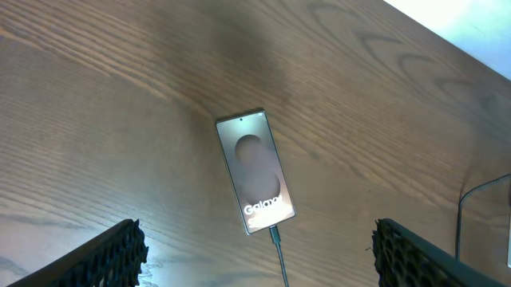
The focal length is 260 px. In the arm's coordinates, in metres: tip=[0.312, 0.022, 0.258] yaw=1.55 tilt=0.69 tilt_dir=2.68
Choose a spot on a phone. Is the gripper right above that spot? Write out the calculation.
Phone: at (254, 168)
Where the gripper would land: (189, 199)
Offset right in the image ≈ 0.086 m
Offset up in the image ≈ 0.042 m
Image right, in the arm's axes = (cos(yaw), sin(yaw)) = (cos(1.55), sin(1.55)) = (0.021, 1.000)
Image up, in the arm's axes = (-sin(yaw), cos(yaw)) = (-1.000, 0.021)
Move = offset right * image right + offset up * image up = 0.086 * (0.021, 1.000) + 0.042 * (-1.000, 0.021) = (-0.040, 0.087) m
Goal = tip + move = (0.312, 0.022) + (-0.040, 0.087) = (0.272, 0.109) m
Length of the move = sqrt((-0.040)^2 + 0.087^2) = 0.096 m
Lined up (within 0.02 m)? 0.096 >= 0.02, so no
